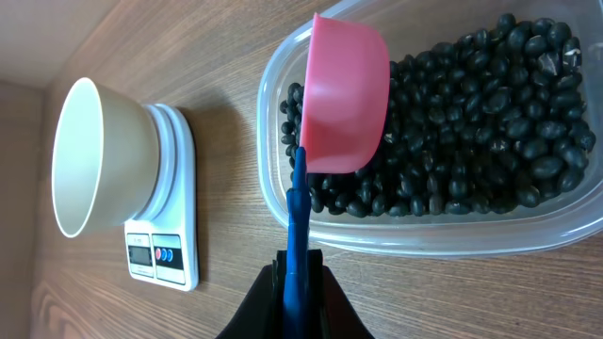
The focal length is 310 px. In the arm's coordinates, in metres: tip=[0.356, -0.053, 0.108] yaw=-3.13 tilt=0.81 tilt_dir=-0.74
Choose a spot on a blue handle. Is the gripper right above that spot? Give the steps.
Blue handle: at (296, 296)
Going straight down, the gripper lands at: (370, 255)
Error right in the picture ≈ 0.014 m (as if seen from straight overhead; perspective puts the point's pixel left of the landing spot)
Error up in the picture ≈ 0.003 m
Picture right, in the arm's axes = (cos(yaw), sin(yaw)) = (cos(-3.13), sin(-3.13)) = (-1.000, -0.012)
Picture up, in the arm's axes = (-sin(yaw), cos(yaw)) = (0.012, -1.000)
Move = error right × picture right + error up × picture up = 0.014 × (-1.000, -0.012) + 0.003 × (0.012, -1.000) = (-0.014, -0.003) m
Goal = tip + move = (0.356, -0.053) + (-0.014, -0.003) = (0.342, -0.056) m
Length of the move = √((-0.014)² + (-0.003)²) = 0.014 m
Lined up (within 0.02 m)? 0.014 < 0.02, so yes
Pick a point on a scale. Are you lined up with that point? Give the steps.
Scale: at (160, 230)
Going straight down, the gripper lands at: (370, 255)
Error right in the picture ≈ -0.284 m
Error up in the picture ≈ -0.014 m (as if seen from straight overhead; perspective puts the point's pixel above the landing spot)
Picture right, in the arm's axes = (cos(yaw), sin(yaw)) = (cos(-3.13), sin(-3.13)) = (-1.000, -0.012)
Picture up, in the arm's axes = (-sin(yaw), cos(yaw)) = (0.012, -1.000)
Move = error right × picture right + error up × picture up = -0.284 × (-1.000, -0.012) + (-0.014) × (0.012, -1.000) = (0.284, 0.017) m
Goal = tip + move = (0.356, -0.053) + (0.284, 0.017) = (0.640, -0.036) m
Length of the move = √(0.284² + 0.017²) = 0.285 m
Lined up (within 0.02 m)? 0.285 ≥ 0.02, so no
